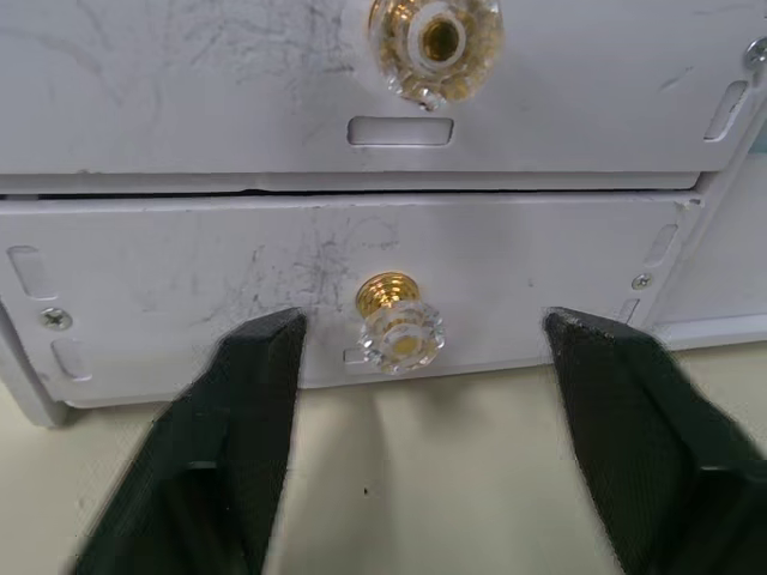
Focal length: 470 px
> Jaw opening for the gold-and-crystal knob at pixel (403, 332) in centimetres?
1.6
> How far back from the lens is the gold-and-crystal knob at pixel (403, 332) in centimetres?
9.5
